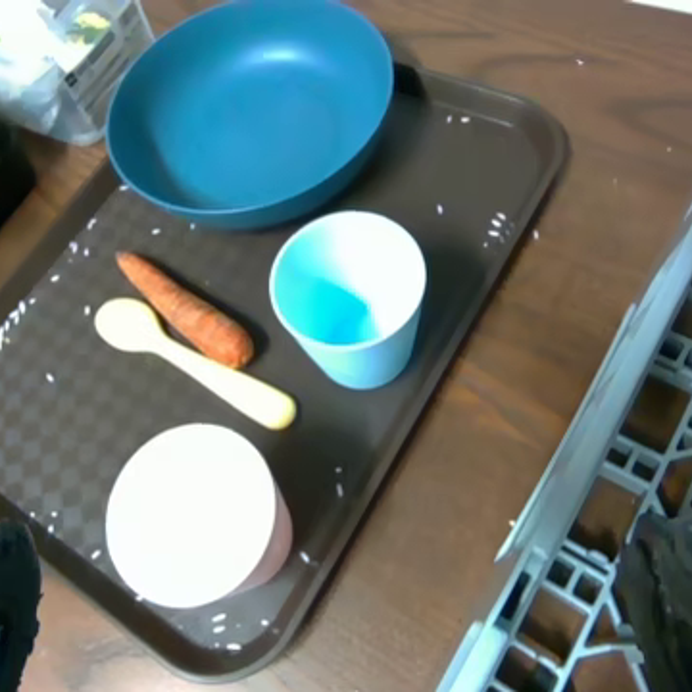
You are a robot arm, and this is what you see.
Q: Would a gripper entering from the left border of the photo reach the carrot stick at (206,327) sooner than one entering from the right border?
A: yes
Q: Were the brown tray at (49,412) exchanged with an item placed at the very middle of the picture, in which direction, left or right, would the item be carried?
A: left
Q: Moving sideways, through which edge could the carrot stick at (206,327) leave the frame after the shorter trip: right or left?
A: left
